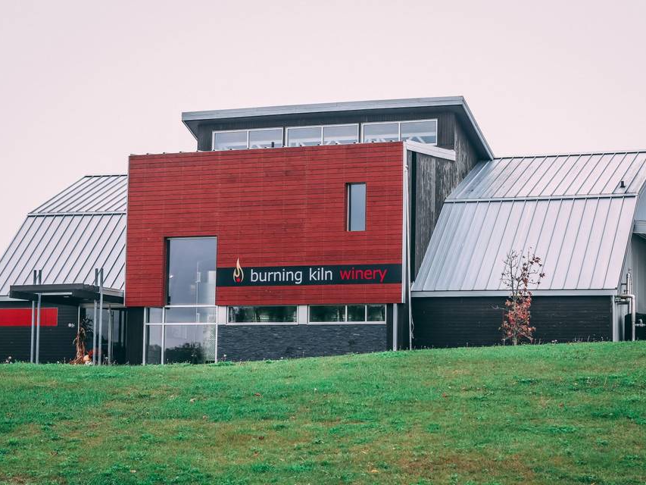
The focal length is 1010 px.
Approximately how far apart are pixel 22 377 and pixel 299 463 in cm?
1067

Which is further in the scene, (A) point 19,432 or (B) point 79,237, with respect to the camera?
(B) point 79,237

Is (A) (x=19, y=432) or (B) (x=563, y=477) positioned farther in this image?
(A) (x=19, y=432)

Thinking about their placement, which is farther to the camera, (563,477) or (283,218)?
(283,218)

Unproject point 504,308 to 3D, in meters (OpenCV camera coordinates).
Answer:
(6.11, 2.24, 33.95)

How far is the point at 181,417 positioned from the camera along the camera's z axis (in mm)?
19694

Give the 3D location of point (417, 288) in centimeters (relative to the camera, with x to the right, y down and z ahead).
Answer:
(330, 160, 3508)

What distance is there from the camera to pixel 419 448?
16.6 m

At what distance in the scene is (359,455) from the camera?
53.8 feet

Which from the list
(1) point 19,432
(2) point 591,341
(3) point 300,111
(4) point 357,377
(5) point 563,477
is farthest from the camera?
(3) point 300,111

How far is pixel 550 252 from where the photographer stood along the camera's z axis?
3509cm

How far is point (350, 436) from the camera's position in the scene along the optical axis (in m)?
17.7

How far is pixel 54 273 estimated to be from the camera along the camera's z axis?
4052 cm

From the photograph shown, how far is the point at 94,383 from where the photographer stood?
23.1m

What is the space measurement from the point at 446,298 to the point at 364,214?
412 centimetres

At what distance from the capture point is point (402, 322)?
112ft

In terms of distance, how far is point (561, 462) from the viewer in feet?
51.2

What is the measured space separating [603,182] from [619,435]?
2347 centimetres

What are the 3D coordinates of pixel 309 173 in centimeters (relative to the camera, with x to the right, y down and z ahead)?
(-47, -239, 3485)

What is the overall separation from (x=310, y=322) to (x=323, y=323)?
459 millimetres

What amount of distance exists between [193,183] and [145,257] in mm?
3141

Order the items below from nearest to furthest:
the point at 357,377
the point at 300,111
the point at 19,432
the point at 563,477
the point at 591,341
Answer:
1. the point at 563,477
2. the point at 19,432
3. the point at 357,377
4. the point at 591,341
5. the point at 300,111

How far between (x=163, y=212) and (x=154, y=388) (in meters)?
14.3
